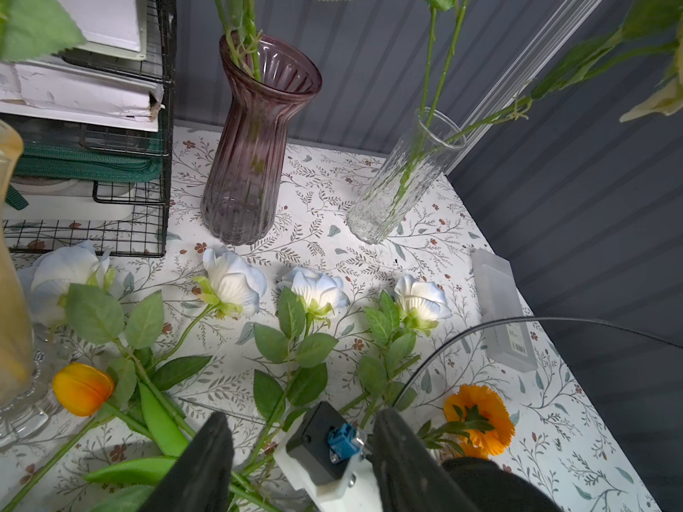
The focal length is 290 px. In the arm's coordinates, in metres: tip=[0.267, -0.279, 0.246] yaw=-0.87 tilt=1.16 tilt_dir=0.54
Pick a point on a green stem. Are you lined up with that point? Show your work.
Green stem: pixel (94, 423)
Going straight down, the gripper lands at: (214, 474)
Error right in the picture ≈ -0.111 m
Error up in the picture ≈ 0.032 m
Picture right, in the arm's axes = (cos(yaw), sin(yaw)) = (cos(-0.87), sin(-0.87)) = (0.645, -0.764)
Picture up, in the arm's axes = (-sin(yaw), cos(yaw)) = (0.764, 0.645)
Move = error right × picture right + error up × picture up = -0.111 × (0.645, -0.764) + 0.032 × (0.764, 0.645) = (-0.047, 0.105) m
Target = tip + move = (0.267, -0.279) + (-0.047, 0.105) = (0.220, -0.174) m
Length of the move = √((-0.047)² + 0.105²) = 0.115 m
Lined up (within 0.02 m)? 0.115 ≥ 0.02, so no
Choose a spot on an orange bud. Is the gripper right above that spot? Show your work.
Orange bud: pixel (82, 386)
Going straight down, the gripper lands at: (214, 474)
Error right in the picture ≈ -0.121 m
Error up in the picture ≈ 0.051 m
Picture right, in the arm's axes = (cos(yaw), sin(yaw)) = (cos(-0.87), sin(-0.87)) = (0.645, -0.764)
Picture up, in the arm's axes = (-sin(yaw), cos(yaw)) = (0.764, 0.645)
Move = error right × picture right + error up × picture up = -0.121 × (0.645, -0.764) + 0.051 × (0.764, 0.645) = (-0.039, 0.125) m
Target = tip + move = (0.267, -0.279) + (-0.039, 0.125) = (0.228, -0.154) m
Length of the move = √((-0.039)² + 0.125²) = 0.131 m
Lined up (within 0.02 m)? 0.131 ≥ 0.02, so no
